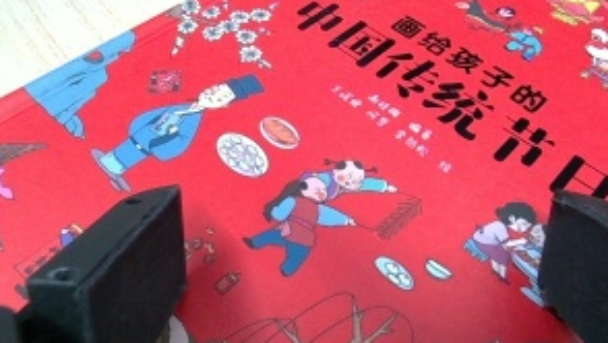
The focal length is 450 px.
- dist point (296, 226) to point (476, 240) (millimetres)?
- 43mm
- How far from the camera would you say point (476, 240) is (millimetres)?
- 104mm
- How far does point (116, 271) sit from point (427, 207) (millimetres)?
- 73mm
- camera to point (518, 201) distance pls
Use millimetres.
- 110mm
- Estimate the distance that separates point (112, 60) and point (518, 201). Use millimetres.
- 124mm
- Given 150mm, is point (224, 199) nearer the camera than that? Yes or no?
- yes
